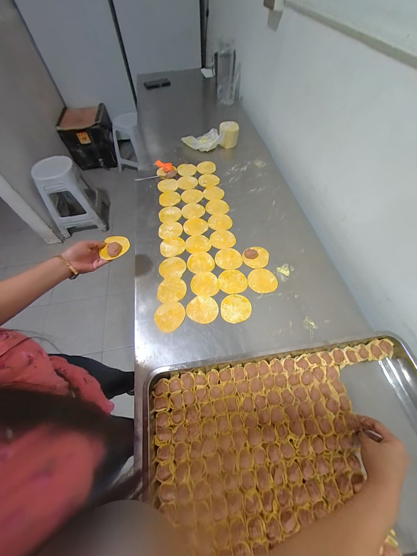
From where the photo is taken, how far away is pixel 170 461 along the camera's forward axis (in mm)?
399

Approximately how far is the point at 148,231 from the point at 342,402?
2.334ft

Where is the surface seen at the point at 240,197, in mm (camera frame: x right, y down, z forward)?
(125, -314, 835)

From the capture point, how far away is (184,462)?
15.61 inches

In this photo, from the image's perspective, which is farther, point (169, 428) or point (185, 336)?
point (185, 336)

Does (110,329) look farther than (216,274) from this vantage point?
Yes

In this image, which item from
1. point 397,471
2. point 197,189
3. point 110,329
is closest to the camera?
point 397,471

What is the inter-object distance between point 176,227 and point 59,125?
2.040 meters

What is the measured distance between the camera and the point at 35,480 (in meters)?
0.182

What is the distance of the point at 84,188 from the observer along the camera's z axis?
1730 mm

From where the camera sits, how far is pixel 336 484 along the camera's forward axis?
376mm

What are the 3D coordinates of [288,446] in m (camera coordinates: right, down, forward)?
(0.153, 0.321, 0.408)

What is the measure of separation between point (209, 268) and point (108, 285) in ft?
3.804

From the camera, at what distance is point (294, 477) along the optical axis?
1.253 ft

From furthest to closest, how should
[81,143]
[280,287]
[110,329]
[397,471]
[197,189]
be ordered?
[81,143], [110,329], [197,189], [280,287], [397,471]

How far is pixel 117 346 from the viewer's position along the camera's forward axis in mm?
1321

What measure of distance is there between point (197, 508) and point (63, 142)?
2722mm

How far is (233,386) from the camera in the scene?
0.461 meters

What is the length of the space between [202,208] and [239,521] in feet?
2.610

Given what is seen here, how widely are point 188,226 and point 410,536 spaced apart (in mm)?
837

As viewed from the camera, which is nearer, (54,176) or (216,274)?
(216,274)

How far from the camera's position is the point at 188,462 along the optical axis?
39.6cm

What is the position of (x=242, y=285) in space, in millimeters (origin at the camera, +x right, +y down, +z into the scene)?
(99, 22, 618)
